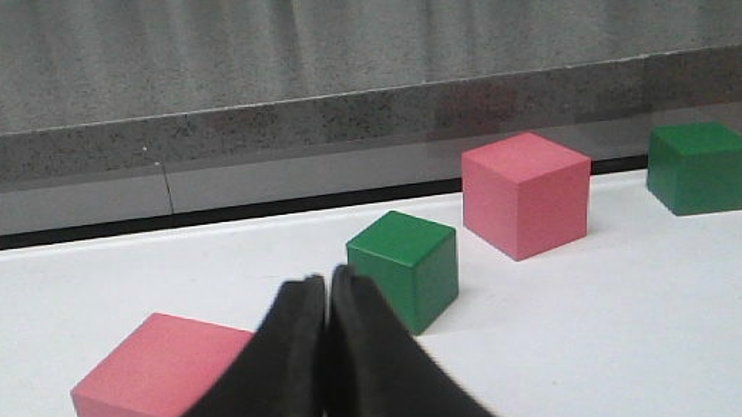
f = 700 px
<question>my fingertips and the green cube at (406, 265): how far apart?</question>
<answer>281 millimeters</answer>
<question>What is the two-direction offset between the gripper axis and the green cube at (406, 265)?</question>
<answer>right: 49 millimeters, then down: 119 millimeters</answer>
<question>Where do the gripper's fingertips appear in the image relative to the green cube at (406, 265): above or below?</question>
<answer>below</answer>
